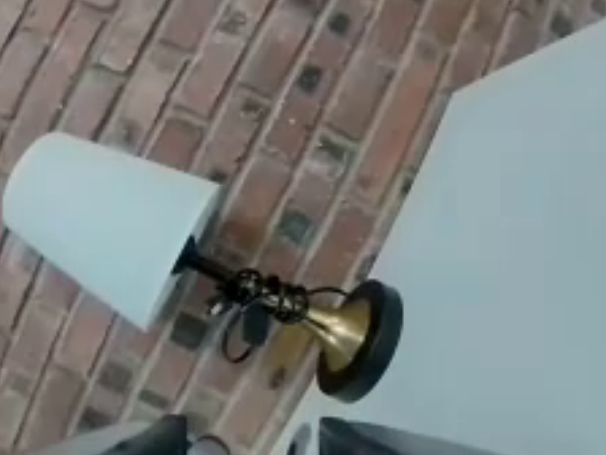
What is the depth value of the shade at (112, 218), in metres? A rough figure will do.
approx. 0.33 m
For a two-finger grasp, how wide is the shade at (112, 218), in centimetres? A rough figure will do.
approx. 12 cm
